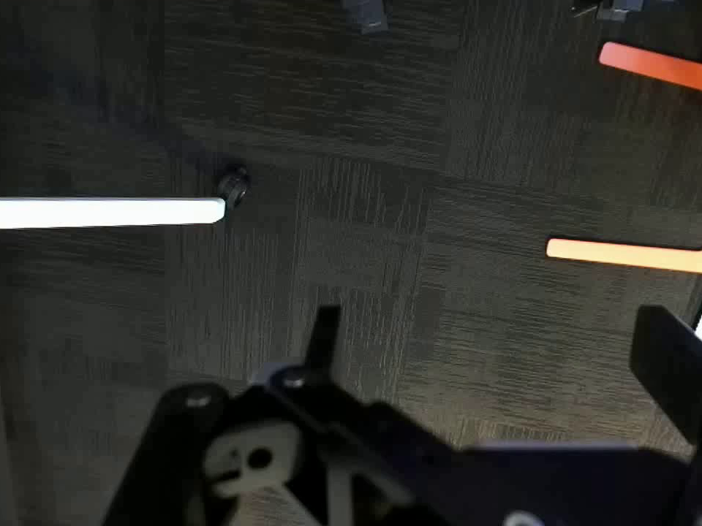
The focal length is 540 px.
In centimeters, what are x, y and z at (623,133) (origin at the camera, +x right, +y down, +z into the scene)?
(56.6, -27.0, 108.3)

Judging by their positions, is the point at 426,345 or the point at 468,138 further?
the point at 426,345

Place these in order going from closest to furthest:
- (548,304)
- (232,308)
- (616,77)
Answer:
1. (616,77)
2. (548,304)
3. (232,308)

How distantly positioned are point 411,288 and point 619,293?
0.477 meters

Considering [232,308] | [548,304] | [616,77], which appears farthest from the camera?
[232,308]

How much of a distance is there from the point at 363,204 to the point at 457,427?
2.082 feet

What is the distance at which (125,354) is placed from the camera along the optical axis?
1.475m

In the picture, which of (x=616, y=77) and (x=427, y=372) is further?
(x=427, y=372)

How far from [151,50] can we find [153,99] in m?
0.103

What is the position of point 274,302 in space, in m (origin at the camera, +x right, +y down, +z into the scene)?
(-0.188, 0.099, 1.349)

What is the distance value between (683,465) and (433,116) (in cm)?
111.3

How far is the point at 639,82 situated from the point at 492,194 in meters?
0.363

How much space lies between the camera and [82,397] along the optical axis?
1548 mm

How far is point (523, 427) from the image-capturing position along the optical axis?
135.0cm

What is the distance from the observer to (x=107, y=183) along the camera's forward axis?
4.299 feet

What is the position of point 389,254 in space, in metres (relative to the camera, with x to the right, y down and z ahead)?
(0.091, -0.020, 1.257)

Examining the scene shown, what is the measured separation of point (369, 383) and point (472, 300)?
348 mm

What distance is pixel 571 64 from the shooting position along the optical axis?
1.061 m

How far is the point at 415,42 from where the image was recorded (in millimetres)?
1096

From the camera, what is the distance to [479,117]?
1.123m

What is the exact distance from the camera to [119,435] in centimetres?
157.3

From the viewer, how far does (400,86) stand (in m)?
1.129
